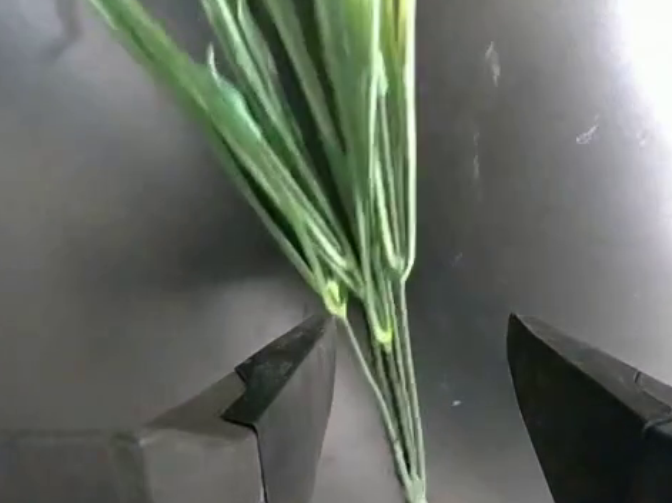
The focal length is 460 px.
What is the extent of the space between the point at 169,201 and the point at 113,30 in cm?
4.0

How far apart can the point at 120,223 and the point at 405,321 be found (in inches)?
3.25

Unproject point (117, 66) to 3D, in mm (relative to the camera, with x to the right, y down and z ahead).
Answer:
(-49, -42, 110)

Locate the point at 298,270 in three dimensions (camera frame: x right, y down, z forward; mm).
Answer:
(-10, 5, 130)

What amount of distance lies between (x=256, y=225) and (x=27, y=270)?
2.21 inches

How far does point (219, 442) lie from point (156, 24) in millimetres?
98

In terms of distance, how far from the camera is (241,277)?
12.9 cm

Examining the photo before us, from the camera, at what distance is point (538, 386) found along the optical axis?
0.274 ft

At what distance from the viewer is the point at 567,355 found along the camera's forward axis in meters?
0.075

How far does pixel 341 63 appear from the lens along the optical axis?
11.3 centimetres

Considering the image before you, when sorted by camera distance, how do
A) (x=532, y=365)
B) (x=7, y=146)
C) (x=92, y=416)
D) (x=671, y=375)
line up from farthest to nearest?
1. (x=671, y=375)
2. (x=92, y=416)
3. (x=7, y=146)
4. (x=532, y=365)

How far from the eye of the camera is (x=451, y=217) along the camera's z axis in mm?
140

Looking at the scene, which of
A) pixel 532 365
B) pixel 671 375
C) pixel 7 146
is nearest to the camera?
pixel 532 365

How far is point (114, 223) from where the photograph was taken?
120mm

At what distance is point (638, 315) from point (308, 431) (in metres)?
0.149

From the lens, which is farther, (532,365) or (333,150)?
(333,150)

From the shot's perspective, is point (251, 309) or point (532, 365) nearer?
point (532, 365)

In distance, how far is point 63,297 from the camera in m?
0.125

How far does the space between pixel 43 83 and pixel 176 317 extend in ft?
0.206

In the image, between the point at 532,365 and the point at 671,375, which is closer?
the point at 532,365

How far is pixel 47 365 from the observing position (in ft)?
0.421

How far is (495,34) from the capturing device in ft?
0.423

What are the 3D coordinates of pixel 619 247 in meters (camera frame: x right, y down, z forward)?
(0.103, -0.002, 0.157)
